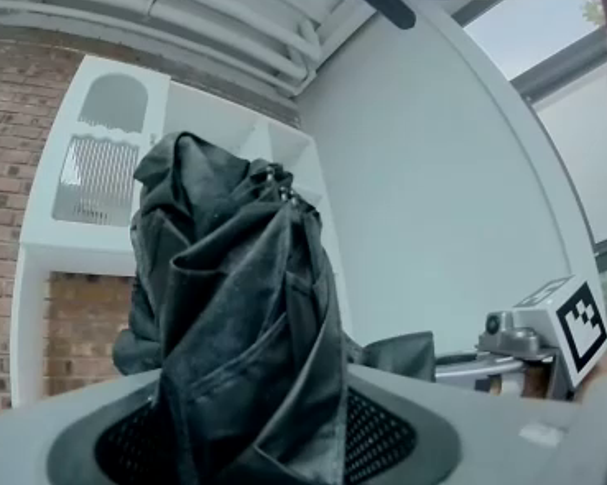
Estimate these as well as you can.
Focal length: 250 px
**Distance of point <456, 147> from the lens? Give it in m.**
1.086

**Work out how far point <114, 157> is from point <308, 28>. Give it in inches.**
62.7

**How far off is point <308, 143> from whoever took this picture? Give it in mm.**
1196

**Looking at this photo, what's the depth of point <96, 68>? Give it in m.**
0.505

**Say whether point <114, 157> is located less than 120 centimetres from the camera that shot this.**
Yes

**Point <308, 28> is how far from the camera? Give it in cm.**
139.2

